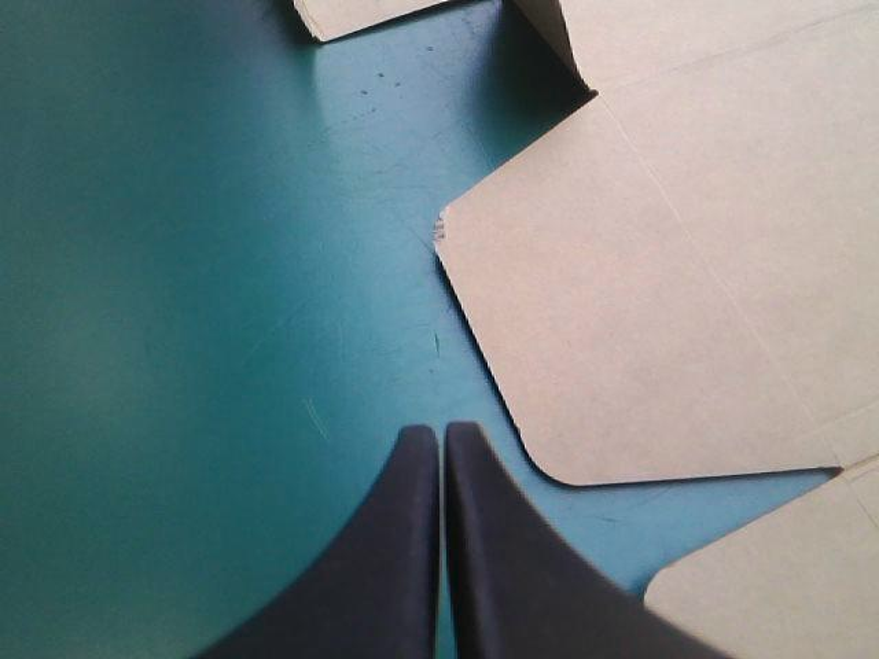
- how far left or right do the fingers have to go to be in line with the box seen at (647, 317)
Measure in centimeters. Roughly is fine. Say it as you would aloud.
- right eight centimetres
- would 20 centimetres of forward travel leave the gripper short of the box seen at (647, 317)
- no
